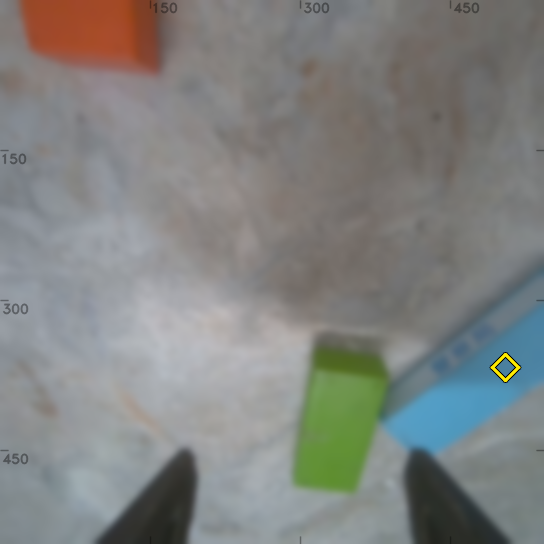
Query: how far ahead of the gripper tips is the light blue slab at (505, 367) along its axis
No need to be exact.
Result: about 3 cm
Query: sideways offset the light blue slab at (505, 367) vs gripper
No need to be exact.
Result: right 8 cm
